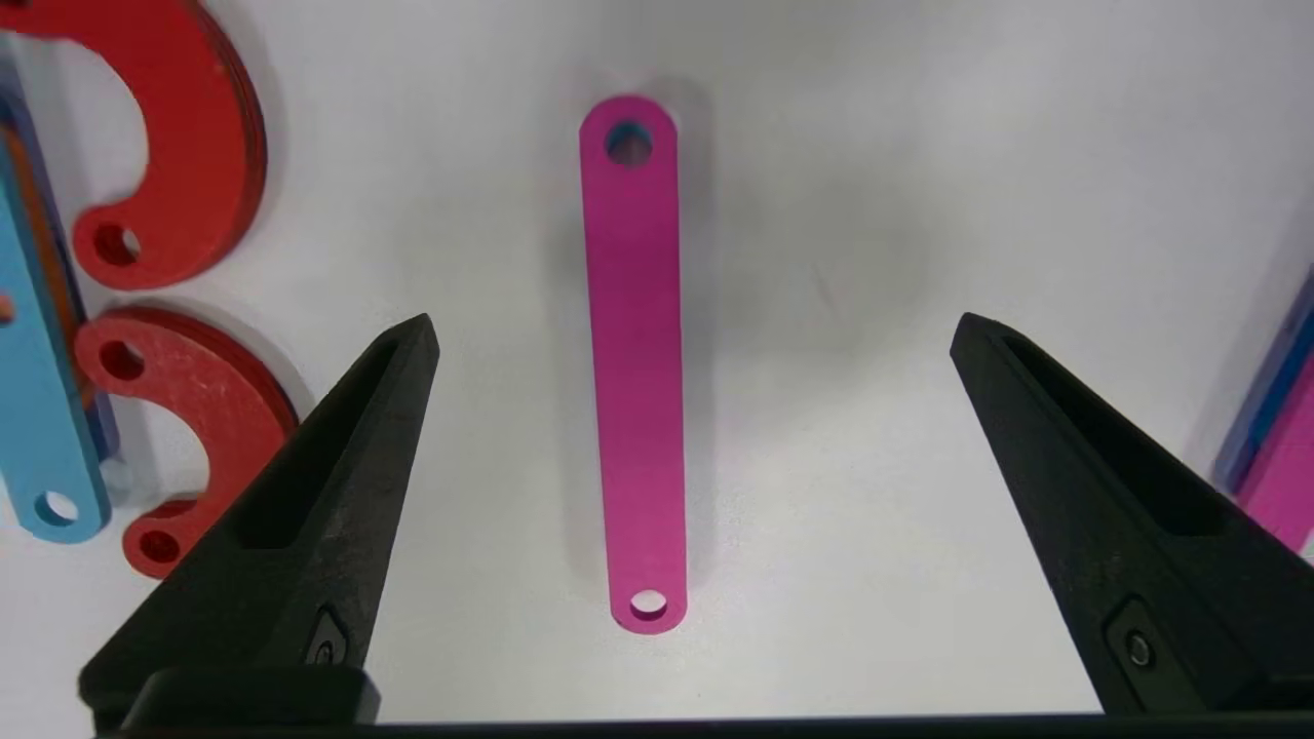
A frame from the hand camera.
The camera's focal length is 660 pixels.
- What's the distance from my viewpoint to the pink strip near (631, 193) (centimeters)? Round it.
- Roughly 14 centimeters
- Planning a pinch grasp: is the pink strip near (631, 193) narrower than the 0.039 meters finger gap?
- Yes
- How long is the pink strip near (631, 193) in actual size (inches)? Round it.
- Roughly 5 inches
